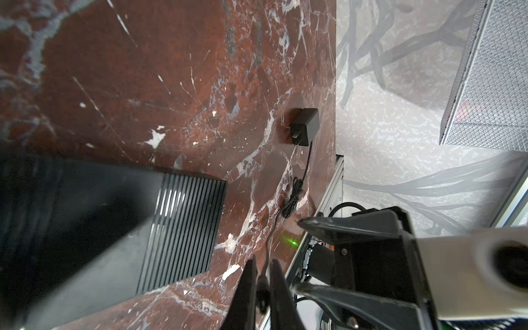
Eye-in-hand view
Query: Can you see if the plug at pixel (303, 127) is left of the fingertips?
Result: no
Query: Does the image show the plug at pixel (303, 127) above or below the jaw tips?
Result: above
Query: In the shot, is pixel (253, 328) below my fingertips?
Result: yes
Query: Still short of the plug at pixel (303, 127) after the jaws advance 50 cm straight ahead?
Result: no
